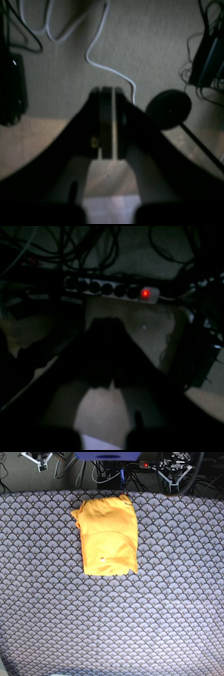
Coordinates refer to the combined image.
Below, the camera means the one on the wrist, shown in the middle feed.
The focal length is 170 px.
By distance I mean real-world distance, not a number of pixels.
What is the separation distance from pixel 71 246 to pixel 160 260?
120 millimetres

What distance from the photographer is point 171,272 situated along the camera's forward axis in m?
0.21

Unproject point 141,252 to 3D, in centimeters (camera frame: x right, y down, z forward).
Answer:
(3.7, -10.7, 21.4)

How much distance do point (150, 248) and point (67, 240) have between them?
0.364 ft

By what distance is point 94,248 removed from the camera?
22.3cm

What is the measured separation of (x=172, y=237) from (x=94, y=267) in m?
0.10

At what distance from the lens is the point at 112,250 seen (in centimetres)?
22.0

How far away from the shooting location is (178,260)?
0.678ft

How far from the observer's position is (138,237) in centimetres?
20.8

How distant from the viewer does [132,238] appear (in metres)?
0.21

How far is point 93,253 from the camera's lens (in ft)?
0.74

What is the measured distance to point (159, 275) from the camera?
21.9 centimetres

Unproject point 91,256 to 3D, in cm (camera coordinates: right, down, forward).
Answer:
(-2.9, -11.1, 22.8)

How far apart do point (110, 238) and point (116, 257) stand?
0.95 inches

